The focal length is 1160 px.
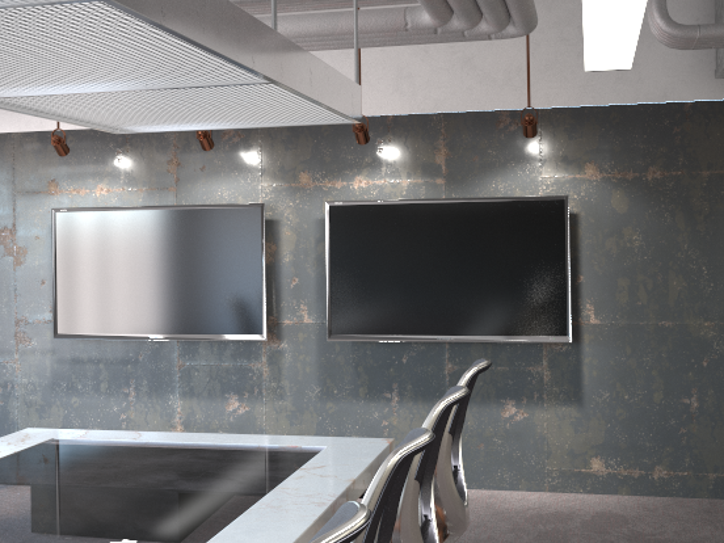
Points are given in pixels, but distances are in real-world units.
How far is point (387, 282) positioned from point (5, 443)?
125 inches

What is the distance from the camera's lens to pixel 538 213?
303 inches

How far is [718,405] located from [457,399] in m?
4.16

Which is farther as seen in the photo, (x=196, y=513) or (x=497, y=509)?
(x=497, y=509)

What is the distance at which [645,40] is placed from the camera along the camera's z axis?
7650 mm

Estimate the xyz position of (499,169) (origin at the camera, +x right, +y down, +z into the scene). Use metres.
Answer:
(0.91, -0.68, 7.85)

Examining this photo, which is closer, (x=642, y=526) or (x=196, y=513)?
(x=196, y=513)

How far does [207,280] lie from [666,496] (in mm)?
3358

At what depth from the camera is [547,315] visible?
25.3 ft

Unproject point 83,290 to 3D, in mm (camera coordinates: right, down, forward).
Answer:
(-2019, 139, 8312)

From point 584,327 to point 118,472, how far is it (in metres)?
3.92

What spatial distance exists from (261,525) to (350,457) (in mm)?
1238

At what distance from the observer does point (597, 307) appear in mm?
7761

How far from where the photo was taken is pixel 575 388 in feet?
25.6

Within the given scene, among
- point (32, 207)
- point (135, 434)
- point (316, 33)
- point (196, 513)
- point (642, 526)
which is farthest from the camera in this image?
point (32, 207)

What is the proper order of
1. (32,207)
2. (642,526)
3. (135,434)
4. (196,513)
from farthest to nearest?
1. (32,207)
2. (642,526)
3. (135,434)
4. (196,513)

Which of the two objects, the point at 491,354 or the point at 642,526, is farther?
the point at 491,354

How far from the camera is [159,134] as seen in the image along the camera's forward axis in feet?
27.2

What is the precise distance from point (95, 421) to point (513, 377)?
3042 mm

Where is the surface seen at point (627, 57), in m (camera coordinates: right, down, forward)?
(1.13, -0.92, 5.06)

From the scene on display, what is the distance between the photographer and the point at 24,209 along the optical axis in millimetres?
8520

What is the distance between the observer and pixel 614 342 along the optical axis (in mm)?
7750

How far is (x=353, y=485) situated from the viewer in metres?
4.56
